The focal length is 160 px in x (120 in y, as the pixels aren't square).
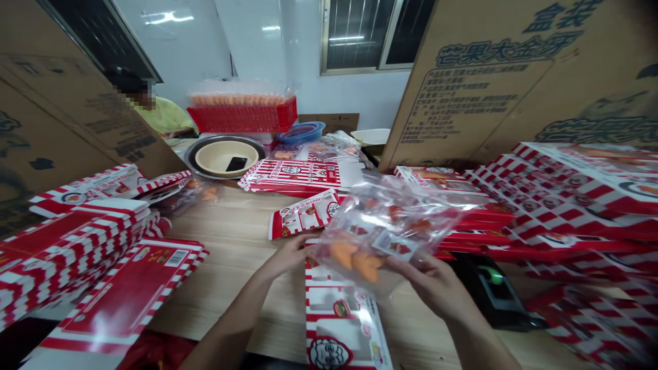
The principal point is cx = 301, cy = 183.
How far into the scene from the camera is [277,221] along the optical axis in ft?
1.652

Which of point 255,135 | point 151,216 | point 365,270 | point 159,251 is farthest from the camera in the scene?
point 255,135

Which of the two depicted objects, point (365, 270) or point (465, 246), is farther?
point (465, 246)

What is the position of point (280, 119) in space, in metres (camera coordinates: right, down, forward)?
(-0.092, -0.372, 0.710)

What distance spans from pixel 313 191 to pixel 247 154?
0.460 meters

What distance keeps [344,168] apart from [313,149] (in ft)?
0.679

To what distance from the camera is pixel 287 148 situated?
2.877ft

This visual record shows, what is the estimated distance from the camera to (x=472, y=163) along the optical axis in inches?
16.15

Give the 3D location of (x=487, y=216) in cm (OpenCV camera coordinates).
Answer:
(30.6, 7.1, 26.7)

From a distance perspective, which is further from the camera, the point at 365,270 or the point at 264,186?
the point at 264,186

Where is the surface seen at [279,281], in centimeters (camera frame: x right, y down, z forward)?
(-4.9, 29.5, 36.7)

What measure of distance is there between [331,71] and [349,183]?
5.732 ft

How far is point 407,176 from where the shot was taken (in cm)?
37.6

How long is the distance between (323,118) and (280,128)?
4.564 feet

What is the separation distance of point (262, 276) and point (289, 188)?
364mm

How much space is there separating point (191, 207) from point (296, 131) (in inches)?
32.05

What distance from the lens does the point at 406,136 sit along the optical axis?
38.0 cm

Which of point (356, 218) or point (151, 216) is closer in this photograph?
point (356, 218)

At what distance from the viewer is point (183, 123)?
1.367 meters

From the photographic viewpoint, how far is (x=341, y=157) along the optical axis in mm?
768

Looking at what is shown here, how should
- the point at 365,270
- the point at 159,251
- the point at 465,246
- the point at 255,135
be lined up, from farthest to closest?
the point at 255,135, the point at 159,251, the point at 465,246, the point at 365,270

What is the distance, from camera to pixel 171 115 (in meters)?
1.216

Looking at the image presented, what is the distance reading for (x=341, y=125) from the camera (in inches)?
68.00
